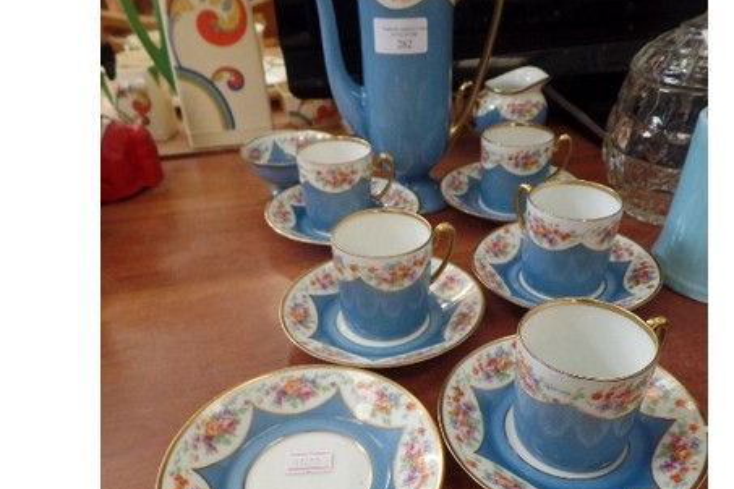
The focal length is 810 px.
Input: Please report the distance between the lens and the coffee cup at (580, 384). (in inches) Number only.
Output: 10.8
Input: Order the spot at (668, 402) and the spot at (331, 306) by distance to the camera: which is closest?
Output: spot at (668, 402)
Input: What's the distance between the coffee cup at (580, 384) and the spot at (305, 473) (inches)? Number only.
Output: 4.2
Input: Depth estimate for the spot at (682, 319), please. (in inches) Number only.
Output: 14.8
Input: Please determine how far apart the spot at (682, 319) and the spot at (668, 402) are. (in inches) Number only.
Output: 2.8
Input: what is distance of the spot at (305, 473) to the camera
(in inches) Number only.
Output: 11.9
